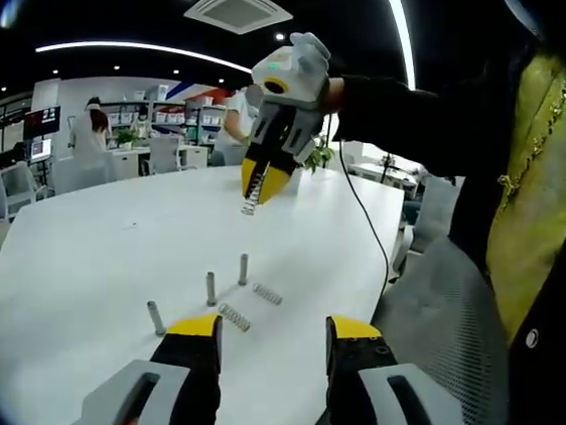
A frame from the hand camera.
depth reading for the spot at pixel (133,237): 16.6 inches
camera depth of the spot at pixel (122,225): 18.3 inches
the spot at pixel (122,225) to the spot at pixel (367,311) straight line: 24.4 inches
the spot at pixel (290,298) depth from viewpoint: 13.1 inches
